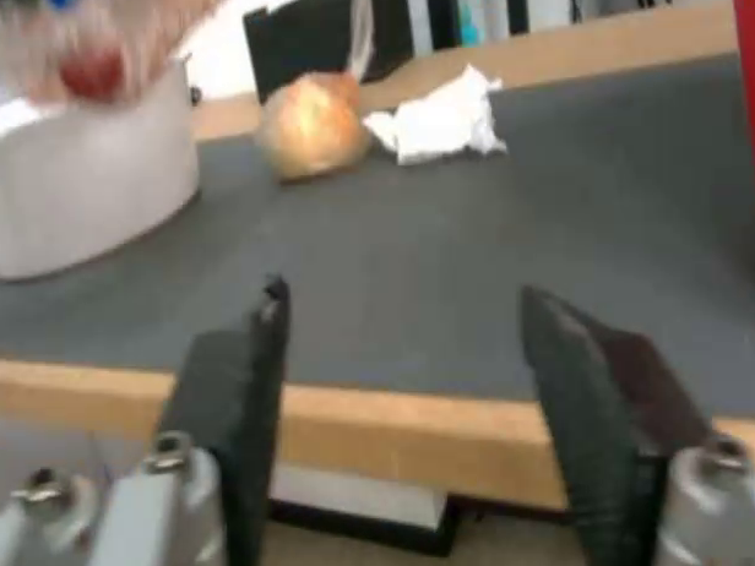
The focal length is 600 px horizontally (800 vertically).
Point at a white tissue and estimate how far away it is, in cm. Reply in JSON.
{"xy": [446, 121], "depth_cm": 45.0}
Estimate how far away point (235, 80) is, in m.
1.088
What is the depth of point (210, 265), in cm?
41.2
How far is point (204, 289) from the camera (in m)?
0.381
